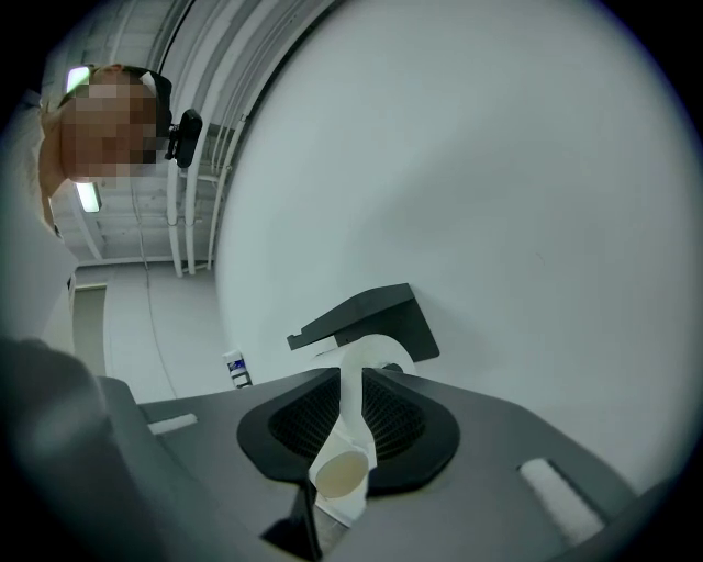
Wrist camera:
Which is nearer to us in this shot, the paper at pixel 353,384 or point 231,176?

the paper at pixel 353,384

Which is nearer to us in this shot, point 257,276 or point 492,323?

point 492,323

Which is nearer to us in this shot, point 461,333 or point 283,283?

point 461,333

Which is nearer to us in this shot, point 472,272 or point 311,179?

point 472,272

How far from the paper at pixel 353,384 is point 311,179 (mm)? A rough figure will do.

318 millimeters

